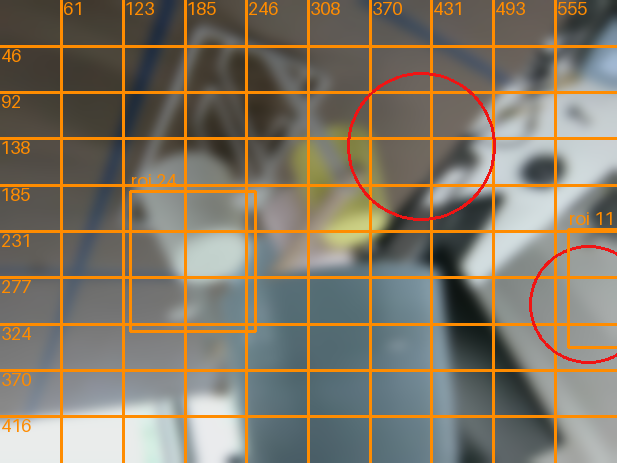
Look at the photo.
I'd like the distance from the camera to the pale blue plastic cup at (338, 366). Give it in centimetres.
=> 11.7 centimetres
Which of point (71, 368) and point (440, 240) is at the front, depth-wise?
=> point (71, 368)
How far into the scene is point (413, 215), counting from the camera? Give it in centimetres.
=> 75.5 centimetres
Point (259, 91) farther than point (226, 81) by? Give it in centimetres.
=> 5.6 centimetres
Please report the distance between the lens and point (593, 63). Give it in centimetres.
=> 68.1 centimetres
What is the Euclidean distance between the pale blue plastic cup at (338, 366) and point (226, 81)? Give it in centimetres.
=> 30.1 centimetres
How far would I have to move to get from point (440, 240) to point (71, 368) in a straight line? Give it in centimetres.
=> 72.9 centimetres
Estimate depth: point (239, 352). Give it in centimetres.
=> 13.2 centimetres
